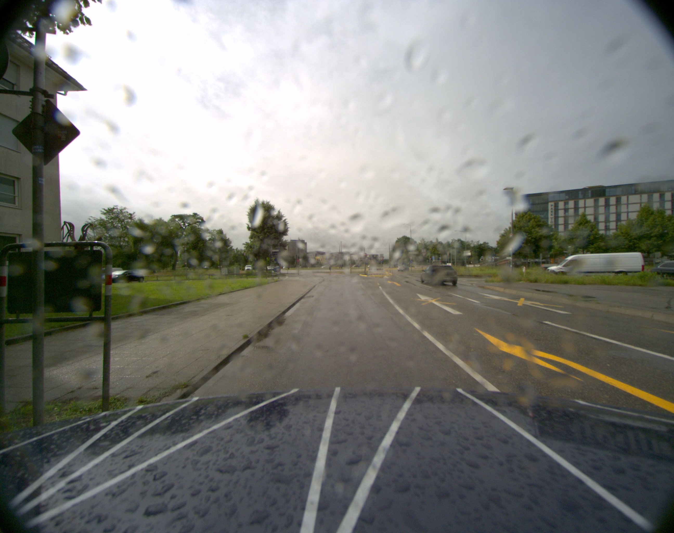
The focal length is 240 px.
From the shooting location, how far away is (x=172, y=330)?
6051mm

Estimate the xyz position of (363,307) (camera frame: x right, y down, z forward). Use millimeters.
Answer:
(1010, 1541, 9547)

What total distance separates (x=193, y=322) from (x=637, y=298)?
1671cm

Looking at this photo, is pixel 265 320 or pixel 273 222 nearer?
pixel 265 320

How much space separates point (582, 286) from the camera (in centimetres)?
1502

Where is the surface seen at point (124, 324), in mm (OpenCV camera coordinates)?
(-5904, 1524, 6539)

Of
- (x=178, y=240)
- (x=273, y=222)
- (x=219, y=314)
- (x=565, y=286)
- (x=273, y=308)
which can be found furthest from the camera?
(x=178, y=240)

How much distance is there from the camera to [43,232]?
12189mm

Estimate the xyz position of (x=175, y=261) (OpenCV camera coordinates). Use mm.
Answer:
(-36444, -1802, 52963)

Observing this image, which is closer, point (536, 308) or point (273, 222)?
point (536, 308)

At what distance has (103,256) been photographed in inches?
1698

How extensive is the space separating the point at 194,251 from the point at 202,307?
1645 inches

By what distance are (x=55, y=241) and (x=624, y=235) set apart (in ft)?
273

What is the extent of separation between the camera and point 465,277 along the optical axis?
96.2ft

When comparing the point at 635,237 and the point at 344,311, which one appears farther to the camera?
the point at 635,237

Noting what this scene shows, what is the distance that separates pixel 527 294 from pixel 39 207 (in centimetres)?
2417

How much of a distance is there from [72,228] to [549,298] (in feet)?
90.5

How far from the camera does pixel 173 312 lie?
27.4 ft

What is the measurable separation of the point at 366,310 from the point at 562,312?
20.6ft

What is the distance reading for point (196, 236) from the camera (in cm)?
4741

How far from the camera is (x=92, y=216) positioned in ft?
144

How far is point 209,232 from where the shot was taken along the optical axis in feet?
181

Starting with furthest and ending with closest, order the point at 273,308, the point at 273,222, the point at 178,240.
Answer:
the point at 178,240
the point at 273,222
the point at 273,308
